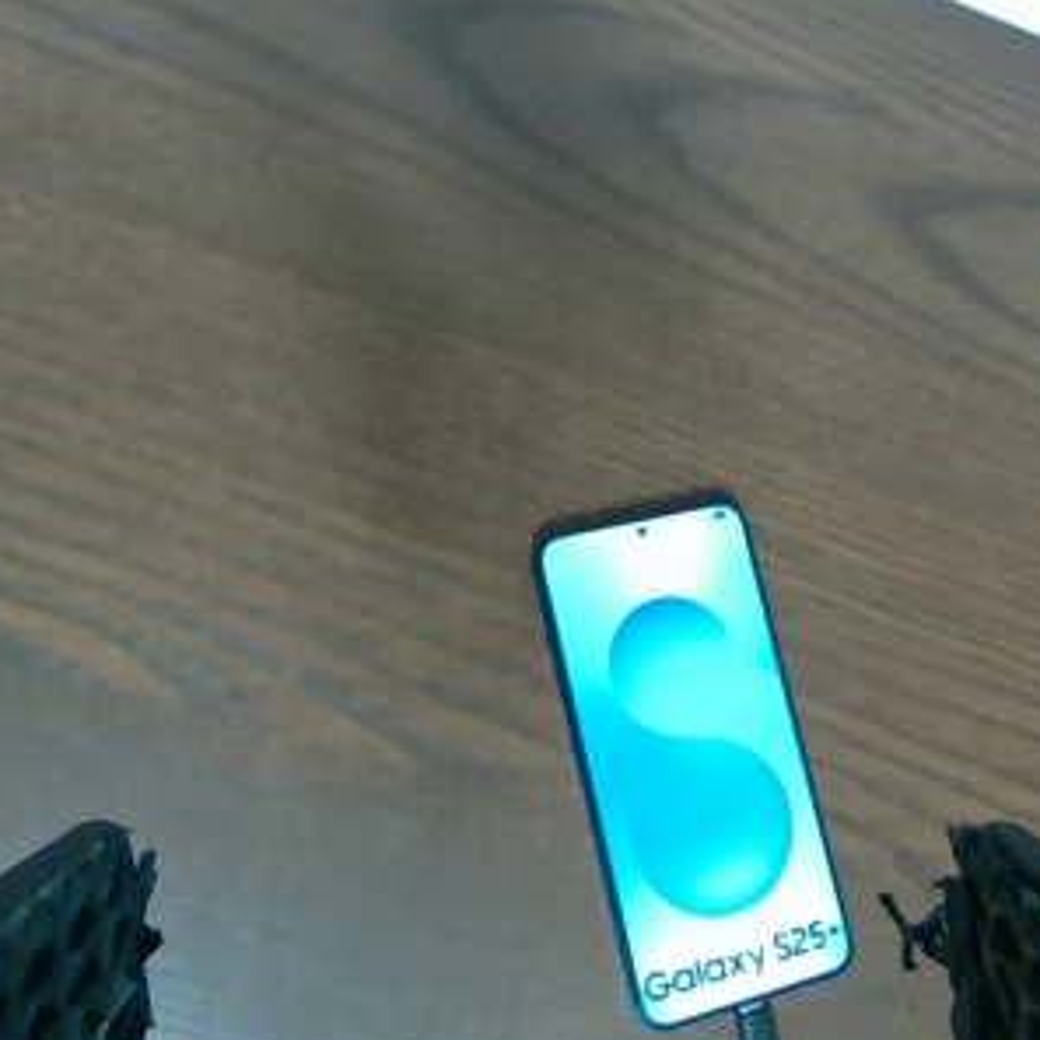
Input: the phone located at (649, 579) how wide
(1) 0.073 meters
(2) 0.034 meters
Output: 1
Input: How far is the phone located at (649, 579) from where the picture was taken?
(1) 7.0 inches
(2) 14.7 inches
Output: 2
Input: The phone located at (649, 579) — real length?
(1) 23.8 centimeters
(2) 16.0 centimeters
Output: 2
